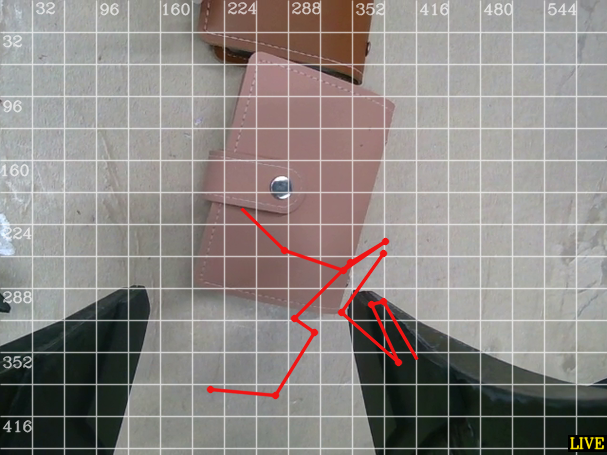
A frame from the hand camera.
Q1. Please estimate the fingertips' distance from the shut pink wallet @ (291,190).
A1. roughly 54 mm

